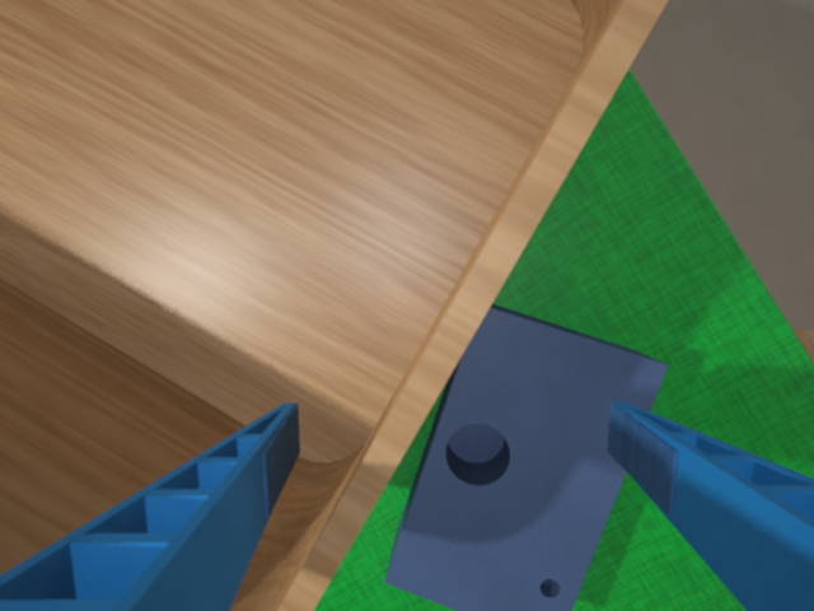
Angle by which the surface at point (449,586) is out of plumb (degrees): 90°
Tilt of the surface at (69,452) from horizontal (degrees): 90°
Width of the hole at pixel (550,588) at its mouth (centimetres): 0.8 centimetres
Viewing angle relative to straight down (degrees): 8°
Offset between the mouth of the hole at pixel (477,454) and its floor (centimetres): 2.2 centimetres
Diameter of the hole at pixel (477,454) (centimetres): 2.7 centimetres
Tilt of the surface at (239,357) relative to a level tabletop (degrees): 0°
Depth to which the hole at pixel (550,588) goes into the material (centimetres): 0.8 centimetres
